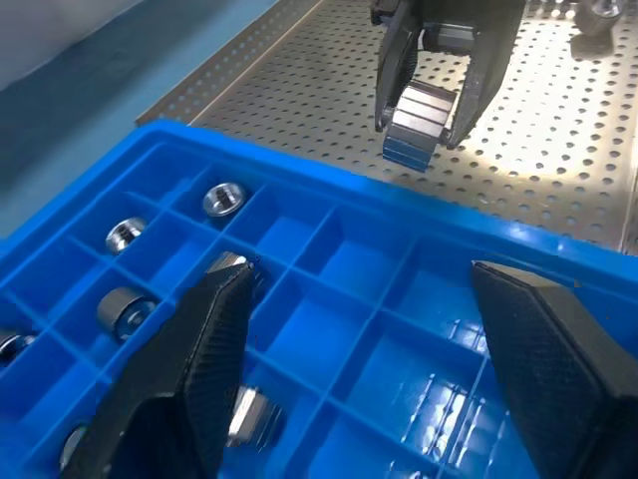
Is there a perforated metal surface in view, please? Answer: Yes, there is
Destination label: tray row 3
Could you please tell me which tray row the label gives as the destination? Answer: Row 3
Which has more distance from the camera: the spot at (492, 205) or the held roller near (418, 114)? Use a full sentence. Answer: Given the held roller near (418, 114) and the spot at (492, 205), the farther one from the lens is the spot at (492, 205).
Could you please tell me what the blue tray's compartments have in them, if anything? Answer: Some hold shiny metal parts
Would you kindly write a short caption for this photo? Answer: Robotic grippers work around a divided blue tray and a perforated metal surface.
